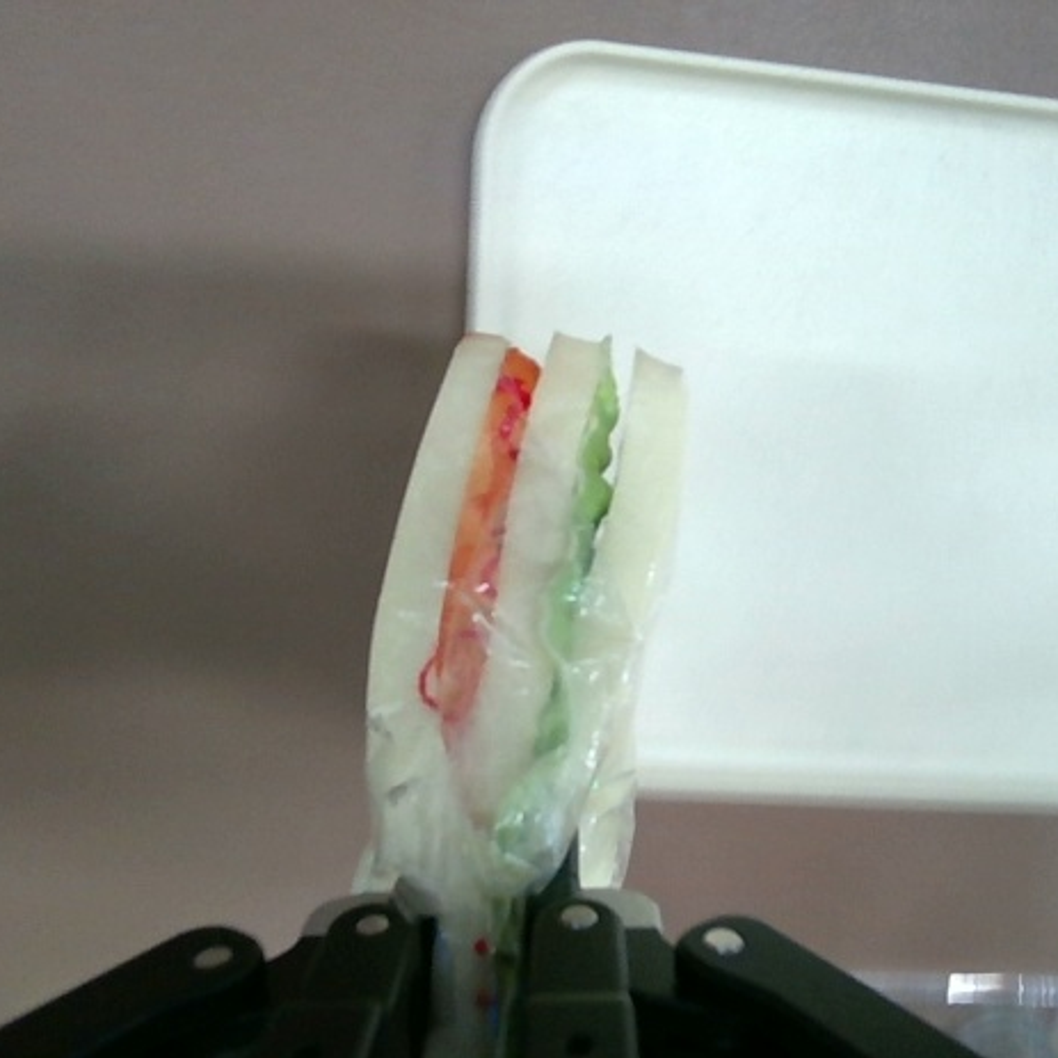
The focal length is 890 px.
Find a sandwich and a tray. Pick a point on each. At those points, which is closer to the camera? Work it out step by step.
Sandwich: at (524, 618), depth ≈ 13.0 cm
Tray: at (954, 412), depth ≈ 31.9 cm
Comparison: 13.0 < 31.9
Answer: sandwich
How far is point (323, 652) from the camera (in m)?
0.34
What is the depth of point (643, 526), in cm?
13.8
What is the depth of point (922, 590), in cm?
34.5
